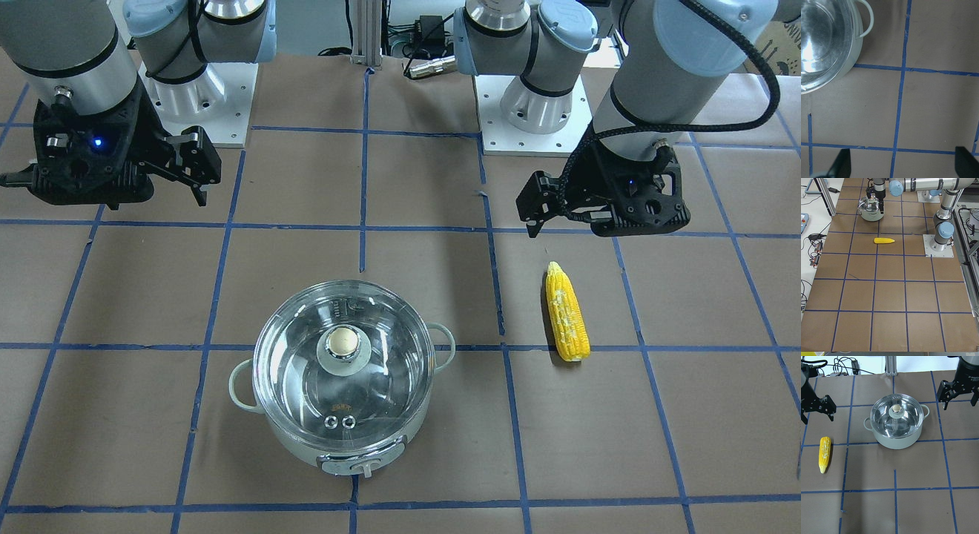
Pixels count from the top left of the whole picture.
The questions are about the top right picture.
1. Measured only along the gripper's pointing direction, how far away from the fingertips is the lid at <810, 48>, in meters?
0.240
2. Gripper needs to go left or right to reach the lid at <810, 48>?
left
